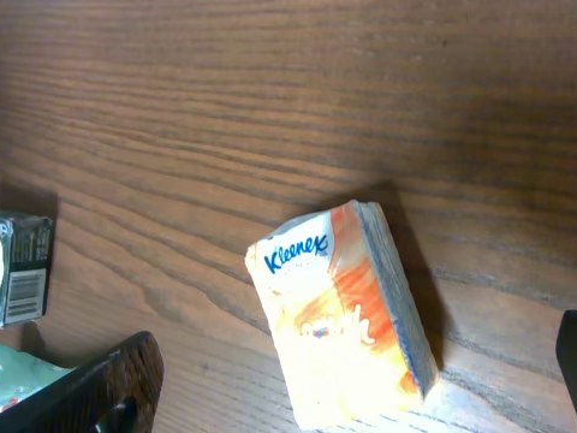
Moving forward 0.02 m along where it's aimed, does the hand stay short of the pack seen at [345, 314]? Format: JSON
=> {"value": true}
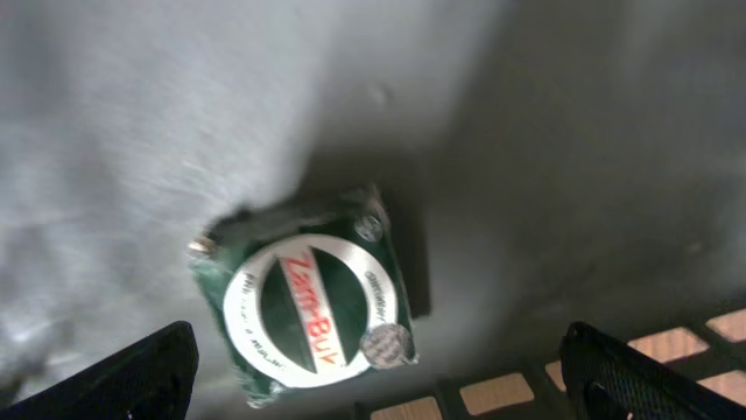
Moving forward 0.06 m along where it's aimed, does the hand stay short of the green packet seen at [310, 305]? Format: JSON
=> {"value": false}
